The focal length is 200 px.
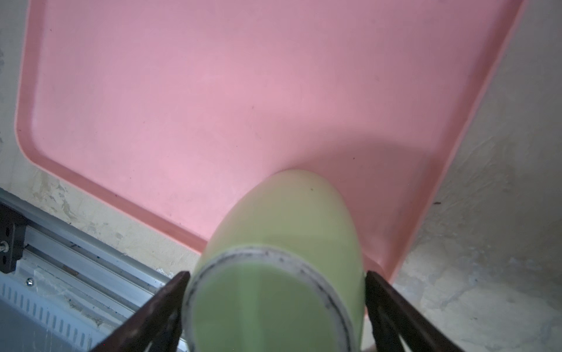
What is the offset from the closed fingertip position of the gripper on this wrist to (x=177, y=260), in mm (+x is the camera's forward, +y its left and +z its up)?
(100, 97, -30)

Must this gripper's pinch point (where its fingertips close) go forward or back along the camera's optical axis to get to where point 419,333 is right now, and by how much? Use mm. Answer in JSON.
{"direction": "back", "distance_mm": 33}

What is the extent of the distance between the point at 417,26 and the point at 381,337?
0.17 meters

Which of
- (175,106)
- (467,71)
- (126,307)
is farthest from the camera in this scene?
(126,307)

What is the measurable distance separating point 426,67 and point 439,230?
108 mm

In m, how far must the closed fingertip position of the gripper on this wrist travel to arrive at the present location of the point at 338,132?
0.11

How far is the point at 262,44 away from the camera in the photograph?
0.15m

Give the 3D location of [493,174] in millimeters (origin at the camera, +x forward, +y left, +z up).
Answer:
(134, -147, 0)

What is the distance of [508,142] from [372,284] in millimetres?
135

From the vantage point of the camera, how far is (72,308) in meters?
0.23

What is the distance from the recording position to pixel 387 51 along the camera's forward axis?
0.14 meters

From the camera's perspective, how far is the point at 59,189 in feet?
0.72

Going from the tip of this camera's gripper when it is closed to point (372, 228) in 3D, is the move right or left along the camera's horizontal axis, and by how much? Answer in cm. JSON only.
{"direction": "right", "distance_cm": 7.3}

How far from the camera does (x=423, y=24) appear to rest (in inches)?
5.19

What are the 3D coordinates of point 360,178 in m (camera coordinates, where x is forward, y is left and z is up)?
(0.149, -0.062, -0.003)

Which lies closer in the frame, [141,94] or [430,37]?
[430,37]

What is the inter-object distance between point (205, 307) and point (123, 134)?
19.1 cm

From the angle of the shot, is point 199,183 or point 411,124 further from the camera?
point 199,183

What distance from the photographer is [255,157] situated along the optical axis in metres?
0.16

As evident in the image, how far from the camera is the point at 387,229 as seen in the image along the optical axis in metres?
0.15

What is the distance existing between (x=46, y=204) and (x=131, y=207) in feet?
0.42

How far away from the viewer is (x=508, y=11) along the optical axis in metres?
0.12

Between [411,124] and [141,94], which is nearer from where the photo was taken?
[411,124]

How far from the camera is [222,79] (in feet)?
0.54

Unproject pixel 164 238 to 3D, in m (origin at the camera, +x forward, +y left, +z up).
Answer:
(0.195, 0.112, -0.060)

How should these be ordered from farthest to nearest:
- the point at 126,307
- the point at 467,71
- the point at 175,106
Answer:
1. the point at 126,307
2. the point at 175,106
3. the point at 467,71

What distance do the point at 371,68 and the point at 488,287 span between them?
169 mm
